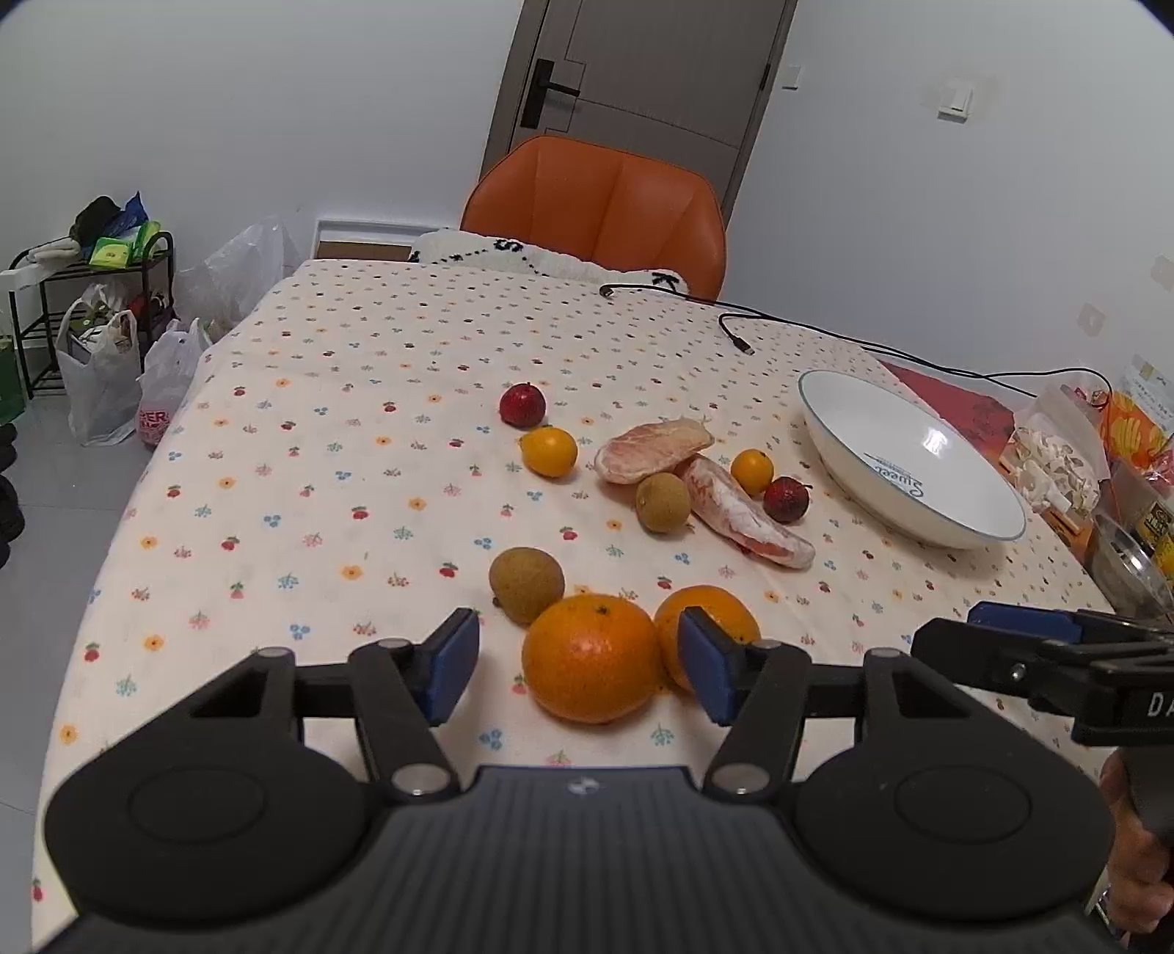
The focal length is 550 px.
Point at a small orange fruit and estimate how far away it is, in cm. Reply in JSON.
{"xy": [548, 448], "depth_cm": 26.4}
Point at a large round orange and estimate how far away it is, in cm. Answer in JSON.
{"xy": [588, 654], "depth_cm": 15.5}
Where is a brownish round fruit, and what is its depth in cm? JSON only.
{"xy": [527, 581], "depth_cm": 18.8}
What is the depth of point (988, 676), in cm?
12.7
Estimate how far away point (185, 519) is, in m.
0.184
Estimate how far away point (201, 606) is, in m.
0.158
